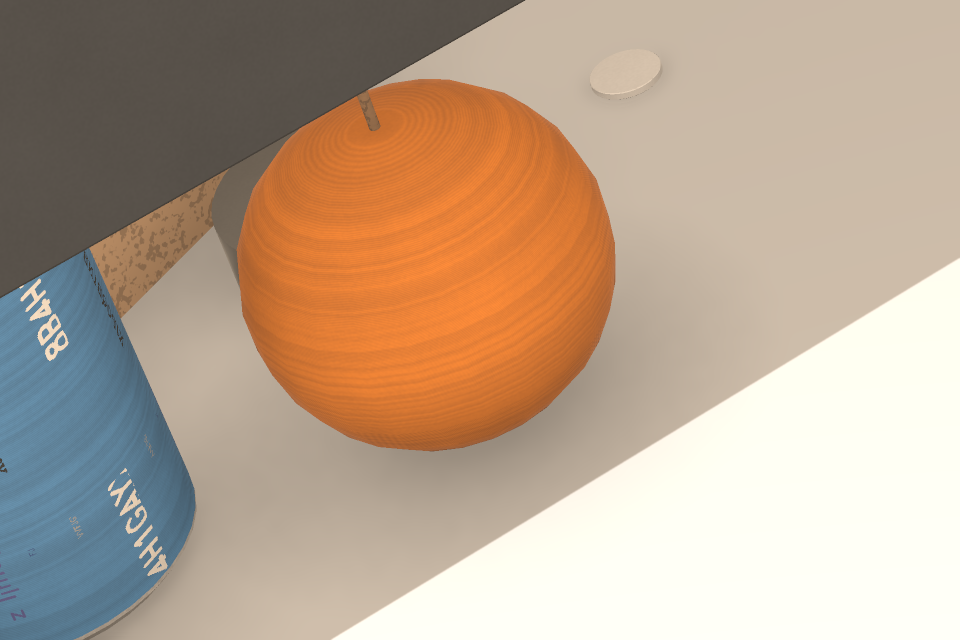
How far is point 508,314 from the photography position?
0.786m

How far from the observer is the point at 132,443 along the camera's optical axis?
0.805 m

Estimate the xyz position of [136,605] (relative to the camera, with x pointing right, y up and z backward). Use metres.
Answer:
(-0.075, -0.062, -0.815)

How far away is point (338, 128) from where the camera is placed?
80.5cm

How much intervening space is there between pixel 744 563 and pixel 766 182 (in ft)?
0.429

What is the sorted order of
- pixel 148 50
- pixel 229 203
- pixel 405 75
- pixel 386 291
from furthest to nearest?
1. pixel 405 75
2. pixel 229 203
3. pixel 386 291
4. pixel 148 50

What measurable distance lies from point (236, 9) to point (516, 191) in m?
0.141

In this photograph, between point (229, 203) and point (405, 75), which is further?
point (405, 75)

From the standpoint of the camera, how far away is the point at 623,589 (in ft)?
2.558

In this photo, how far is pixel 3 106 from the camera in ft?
2.121

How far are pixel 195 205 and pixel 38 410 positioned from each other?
5.93 inches

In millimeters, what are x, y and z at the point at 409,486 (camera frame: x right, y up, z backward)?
(-16, -37, -826)

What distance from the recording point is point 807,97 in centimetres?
89.8

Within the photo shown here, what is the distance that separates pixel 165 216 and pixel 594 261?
151 mm

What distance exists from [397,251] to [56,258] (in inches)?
5.14

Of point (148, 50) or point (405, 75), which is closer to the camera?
point (148, 50)

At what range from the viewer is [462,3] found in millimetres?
683

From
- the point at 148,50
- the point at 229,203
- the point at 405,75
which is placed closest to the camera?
the point at 148,50

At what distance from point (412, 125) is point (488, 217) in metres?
0.029

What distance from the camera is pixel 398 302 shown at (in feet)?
2.566

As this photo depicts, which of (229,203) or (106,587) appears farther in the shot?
(229,203)

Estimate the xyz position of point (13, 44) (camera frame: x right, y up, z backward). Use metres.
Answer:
(-0.080, 0.047, -0.642)

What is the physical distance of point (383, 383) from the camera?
79.1cm
